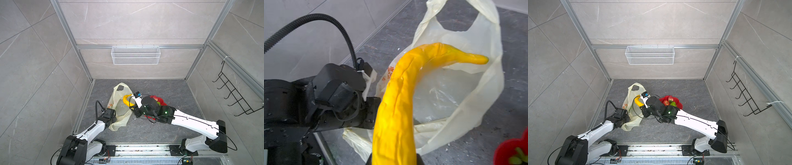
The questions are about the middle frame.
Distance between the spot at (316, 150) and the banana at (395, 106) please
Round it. approximately 44 centimetres
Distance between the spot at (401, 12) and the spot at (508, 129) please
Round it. approximately 56 centimetres
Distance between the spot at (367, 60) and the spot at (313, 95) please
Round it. approximately 37 centimetres
